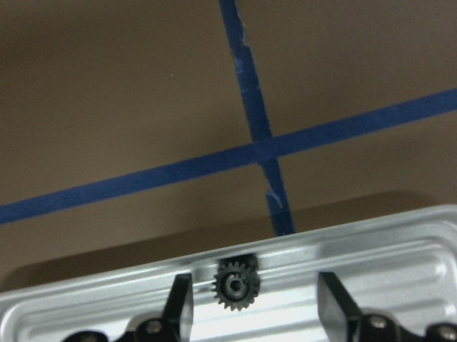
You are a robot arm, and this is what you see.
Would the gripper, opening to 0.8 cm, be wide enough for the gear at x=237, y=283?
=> No
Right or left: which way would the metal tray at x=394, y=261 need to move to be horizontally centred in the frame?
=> Left
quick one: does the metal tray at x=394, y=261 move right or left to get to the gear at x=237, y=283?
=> Left
